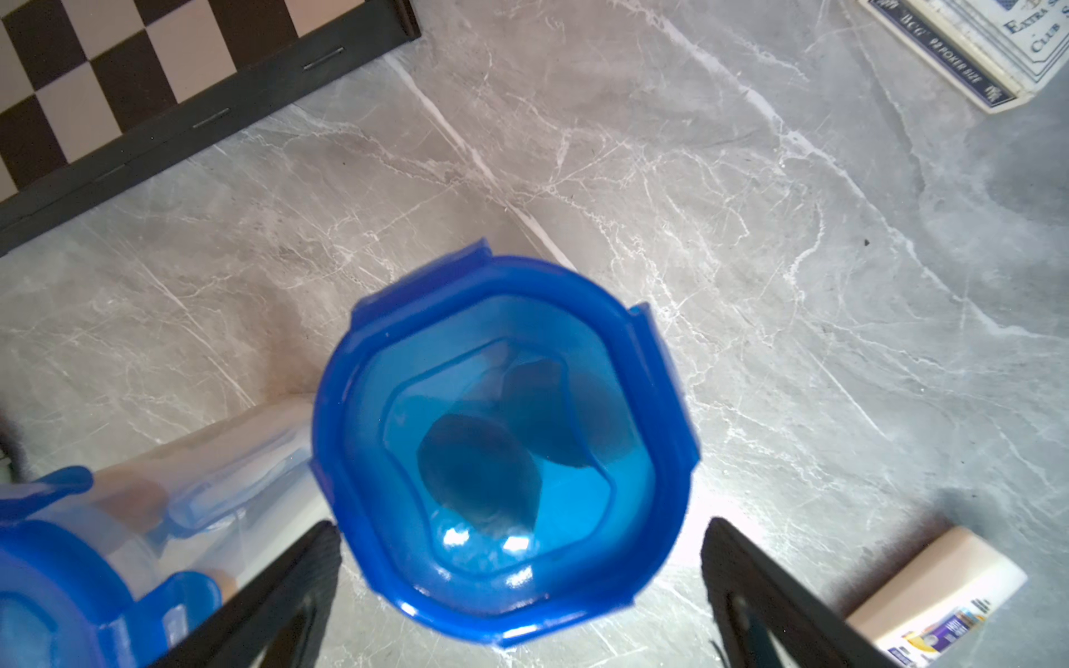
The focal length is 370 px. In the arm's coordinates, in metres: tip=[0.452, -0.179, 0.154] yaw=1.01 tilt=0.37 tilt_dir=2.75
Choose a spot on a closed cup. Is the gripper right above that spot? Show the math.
Closed cup: at (504, 451)
Where the gripper would land: (523, 539)
Offset right in the image ≈ -0.003 m
Offset up in the image ≈ 0.026 m
Image right, in the arm's axes = (cos(yaw), sin(yaw)) = (cos(1.01), sin(1.01)) = (0.532, 0.847)
Image up, in the arm's axes = (-sin(yaw), cos(yaw)) = (-0.847, 0.532)
Move = offset right × image right + offset up × image up = -0.003 × (0.532, 0.847) + 0.026 × (-0.847, 0.532) = (-0.024, 0.011) m
Goal = tip + move = (0.452, -0.179) + (-0.024, 0.011) = (0.428, -0.168) m
Length of the move = √((-0.024)² + 0.011²) = 0.026 m
Lined up (within 0.02 m)? 0.026 ≥ 0.02, so no
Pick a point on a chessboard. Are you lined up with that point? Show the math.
Chessboard: at (116, 87)
Where the gripper would land: (523, 539)
Offset right in the image ≈ -0.213 m
Offset up in the image ≈ 0.155 m
Image right, in the arm's axes = (cos(yaw), sin(yaw)) = (cos(1.01), sin(1.01)) = (0.532, 0.847)
Image up, in the arm's axes = (-sin(yaw), cos(yaw)) = (-0.847, 0.532)
Move = offset right × image right + offset up × image up = -0.213 × (0.532, 0.847) + 0.155 × (-0.847, 0.532) = (-0.245, -0.098) m
Goal = tip + move = (0.452, -0.179) + (-0.245, -0.098) = (0.207, -0.277) m
Length of the move = √((-0.245)² + (-0.098)²) = 0.264 m
Lined up (within 0.02 m)? 0.264 ≥ 0.02, so no
